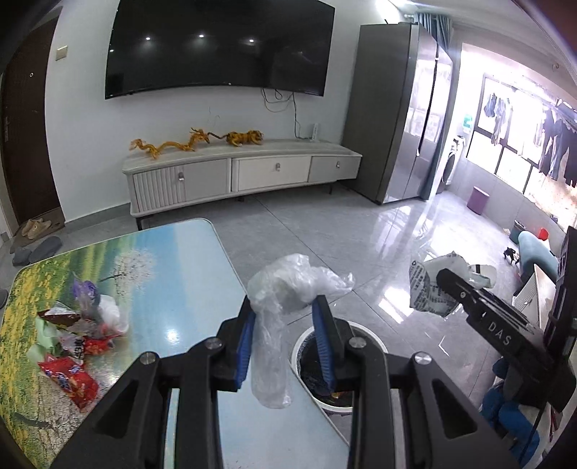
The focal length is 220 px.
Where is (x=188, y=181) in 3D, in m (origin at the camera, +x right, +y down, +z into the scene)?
(-0.553, -0.353, 1.142)

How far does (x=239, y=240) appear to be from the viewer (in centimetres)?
120.1

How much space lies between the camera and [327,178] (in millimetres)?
1743

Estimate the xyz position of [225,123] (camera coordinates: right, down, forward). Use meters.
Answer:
(-0.406, -0.819, 1.320)

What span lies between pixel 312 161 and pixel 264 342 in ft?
5.294

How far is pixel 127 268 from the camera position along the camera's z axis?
0.335 metres

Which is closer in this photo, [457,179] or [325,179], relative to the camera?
[325,179]

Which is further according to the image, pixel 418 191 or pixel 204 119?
pixel 418 191

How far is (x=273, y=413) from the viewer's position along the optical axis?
198 mm

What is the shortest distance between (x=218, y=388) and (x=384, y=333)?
937mm

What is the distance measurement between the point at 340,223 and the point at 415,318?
2.710ft

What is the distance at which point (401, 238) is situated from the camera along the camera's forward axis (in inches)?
57.93

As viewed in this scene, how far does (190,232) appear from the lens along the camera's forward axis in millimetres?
443

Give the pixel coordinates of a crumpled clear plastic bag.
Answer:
[288, 284]

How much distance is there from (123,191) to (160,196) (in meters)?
0.403

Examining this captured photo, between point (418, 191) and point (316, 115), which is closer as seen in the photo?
point (316, 115)

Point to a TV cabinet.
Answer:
[237, 173]

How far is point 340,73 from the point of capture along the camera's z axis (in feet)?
4.921

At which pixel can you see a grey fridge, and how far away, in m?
(396, 126), 1.447 m

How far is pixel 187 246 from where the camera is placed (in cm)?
40.7

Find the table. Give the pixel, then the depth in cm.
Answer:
[173, 274], 34.7 cm

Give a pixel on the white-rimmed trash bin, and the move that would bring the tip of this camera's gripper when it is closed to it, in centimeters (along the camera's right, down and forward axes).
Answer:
(307, 339), offset (5.3, 20.0, 37.4)
